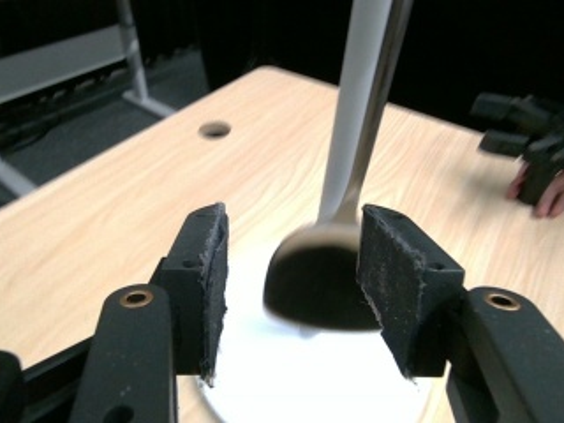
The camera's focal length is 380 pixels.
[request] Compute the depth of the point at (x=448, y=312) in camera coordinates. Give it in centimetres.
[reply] 7.6 centimetres
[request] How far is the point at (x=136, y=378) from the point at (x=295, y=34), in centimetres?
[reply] 167.0 centimetres
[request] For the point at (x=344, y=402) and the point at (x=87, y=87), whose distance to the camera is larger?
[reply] The point at (x=87, y=87)
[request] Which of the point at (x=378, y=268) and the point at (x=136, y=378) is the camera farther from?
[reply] The point at (x=378, y=268)
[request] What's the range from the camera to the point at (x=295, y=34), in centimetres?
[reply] 154.6 centimetres
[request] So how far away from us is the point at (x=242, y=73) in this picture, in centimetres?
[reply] 172.6 centimetres
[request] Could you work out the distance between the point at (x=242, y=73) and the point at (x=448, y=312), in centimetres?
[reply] 178.5 centimetres
